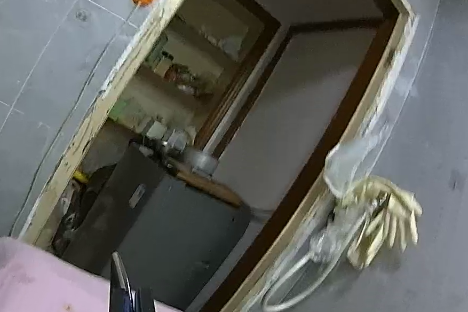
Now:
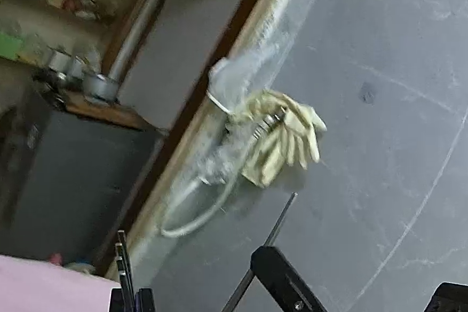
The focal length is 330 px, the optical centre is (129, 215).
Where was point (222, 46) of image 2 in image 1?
[329, 132]
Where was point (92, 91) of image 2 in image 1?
[193, 162]
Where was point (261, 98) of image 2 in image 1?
[367, 184]
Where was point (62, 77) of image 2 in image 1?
[165, 145]
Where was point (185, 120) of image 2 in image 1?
[294, 201]
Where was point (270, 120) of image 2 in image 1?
[375, 204]
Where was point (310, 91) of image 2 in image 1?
[407, 180]
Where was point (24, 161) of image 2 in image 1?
[122, 219]
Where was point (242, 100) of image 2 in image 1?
[350, 184]
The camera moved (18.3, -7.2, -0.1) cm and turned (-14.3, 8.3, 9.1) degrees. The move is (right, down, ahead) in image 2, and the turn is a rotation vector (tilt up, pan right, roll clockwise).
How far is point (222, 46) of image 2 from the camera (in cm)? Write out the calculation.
Same point in image 1: (329, 132)
Lens distortion: too large to triangulate
Depth ≈ 91.2 cm
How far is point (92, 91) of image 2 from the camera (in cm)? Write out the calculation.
Same point in image 1: (193, 162)
Lens distortion: too large to triangulate
Depth ≈ 141.2 cm
